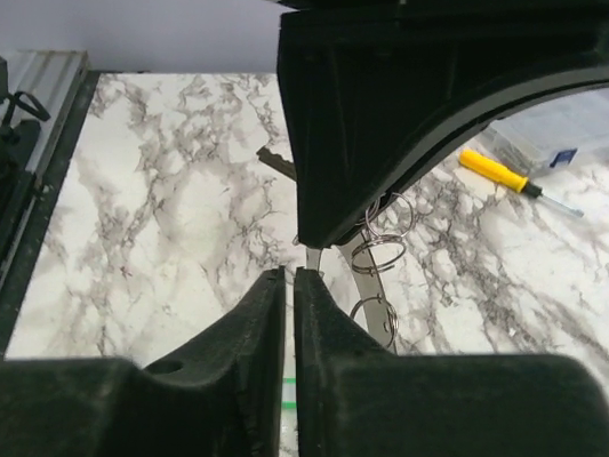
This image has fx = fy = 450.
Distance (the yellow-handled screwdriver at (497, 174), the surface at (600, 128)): 16.4 cm
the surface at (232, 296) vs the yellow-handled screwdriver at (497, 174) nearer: The surface at (232, 296)
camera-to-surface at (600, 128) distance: 55.2 cm
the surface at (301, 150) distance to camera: 16.6 cm
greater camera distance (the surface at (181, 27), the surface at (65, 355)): The surface at (181, 27)
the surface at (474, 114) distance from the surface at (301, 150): 6.5 cm
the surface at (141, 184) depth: 47.1 cm
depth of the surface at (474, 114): 12.4 cm
